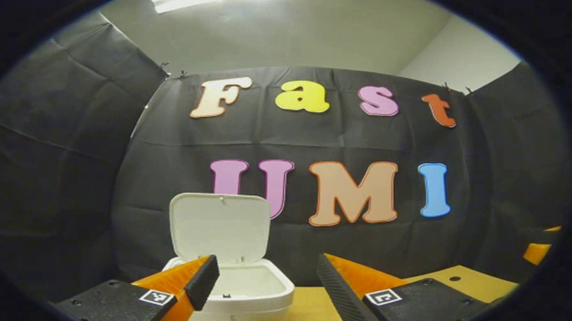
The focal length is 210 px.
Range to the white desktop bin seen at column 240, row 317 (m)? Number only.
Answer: 0.200
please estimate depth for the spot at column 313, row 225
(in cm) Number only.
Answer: 66.9
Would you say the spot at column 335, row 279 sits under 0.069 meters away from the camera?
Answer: Nope.
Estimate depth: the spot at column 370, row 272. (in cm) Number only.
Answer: 9.9
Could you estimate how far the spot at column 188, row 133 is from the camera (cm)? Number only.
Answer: 79.8
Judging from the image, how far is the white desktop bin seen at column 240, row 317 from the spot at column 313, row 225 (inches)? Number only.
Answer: 19.6
